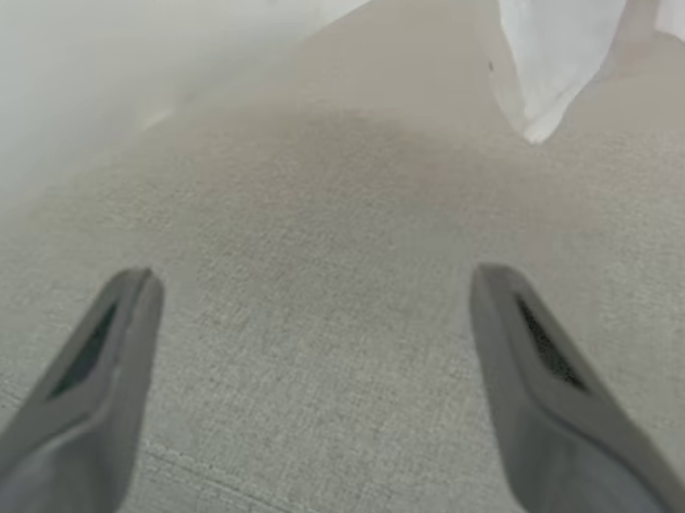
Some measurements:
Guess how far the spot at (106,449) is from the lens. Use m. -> I'd say 0.085 meters.
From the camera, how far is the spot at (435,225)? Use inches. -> The camera is 16.7 inches from the spot at (435,225).
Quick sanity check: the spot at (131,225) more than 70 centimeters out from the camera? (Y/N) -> N
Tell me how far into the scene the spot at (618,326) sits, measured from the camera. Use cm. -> About 37.2 centimeters from the camera.
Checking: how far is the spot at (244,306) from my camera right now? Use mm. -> The depth is 361 millimeters.
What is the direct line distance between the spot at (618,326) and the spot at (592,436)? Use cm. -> I'd say 31.2 centimeters.
